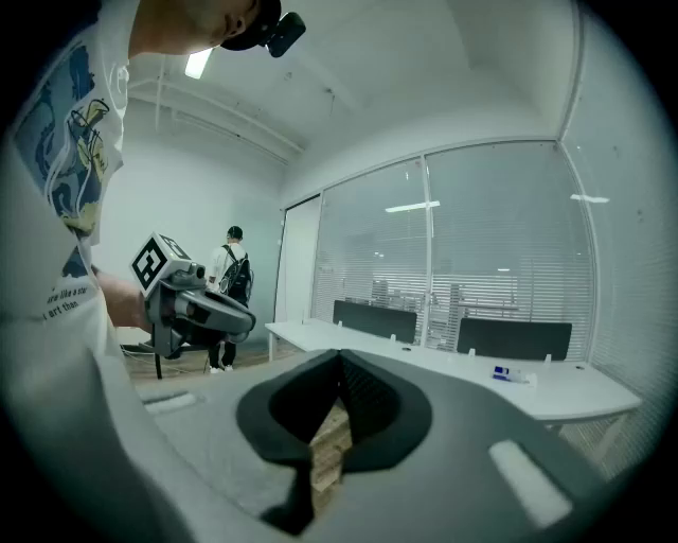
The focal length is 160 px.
Is point column 245, row 224 less than 100 centimeters from the camera? Reply YES or NO.
NO
Of point column 292, row 170 and point column 363, row 345, which sits deeper in the scene?
point column 292, row 170
Which is closest to the camera between point column 286, row 293 and point column 353, row 223?
point column 353, row 223
How long would a straight line from point column 220, row 227 to point column 411, row 265 be?
about 250 centimeters
Estimate how far from the lens point column 220, row 227 is.
about 200 centimeters
Need depth of point column 411, row 265 from the camera.
about 117 centimeters
Let me check the distance from point column 286, row 293 to point column 363, row 345.
about 147 centimeters
Length of the straight line joining point column 353, row 223 and point column 245, row 224?
about 175 centimeters
